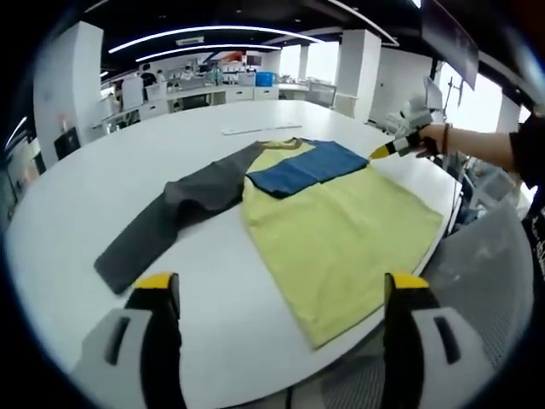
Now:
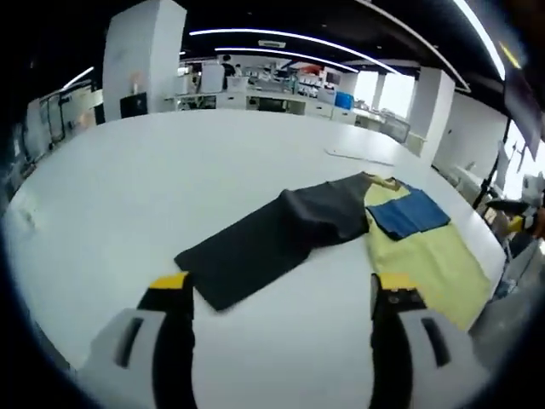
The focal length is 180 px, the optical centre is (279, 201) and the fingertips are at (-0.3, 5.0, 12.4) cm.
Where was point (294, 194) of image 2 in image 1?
[175, 184]
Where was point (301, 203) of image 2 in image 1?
[179, 189]
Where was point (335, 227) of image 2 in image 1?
[198, 201]
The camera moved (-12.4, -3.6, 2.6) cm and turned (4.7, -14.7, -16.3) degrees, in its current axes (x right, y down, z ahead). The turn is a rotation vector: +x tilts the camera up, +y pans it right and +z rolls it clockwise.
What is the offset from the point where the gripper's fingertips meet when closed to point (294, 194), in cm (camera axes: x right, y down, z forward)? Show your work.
Match in image 1: (175, 184)
Lens distortion: too large to triangulate
Estimated depth ≈ 30.7 cm
Right of the camera = (x - centre x) · depth / focal length = (294 - 279) · 30.7 / 180 = 2.6 cm
Down from the camera = (y - centre y) · depth / focal length = (194 - 201) · 30.7 / 180 = -1.2 cm
Offset = (right, down, depth) - fingertips = (2.6, -1.2, 30.7) - (-0.3, 5.0, 12.4) = (2.9, -6.2, 18.3) cm
Would closing now pinch that exact spot? no
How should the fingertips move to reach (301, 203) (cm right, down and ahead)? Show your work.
Match in image 1: (179, 189)
Lens distortion: too large to triangulate
Estimated depth ≈ 28.9 cm
Right of the camera = (x - centre x) · depth / focal length = (301 - 279) · 28.9 / 180 = 3.5 cm
Down from the camera = (y - centre y) · depth / focal length = (203 - 201) · 28.9 / 180 = 0.3 cm
Offset = (right, down, depth) - fingertips = (3.5, 0.3, 28.9) - (-0.3, 5.0, 12.4) = (3.8, -4.7, 16.5) cm
Would closing now pinch that exact spot? no
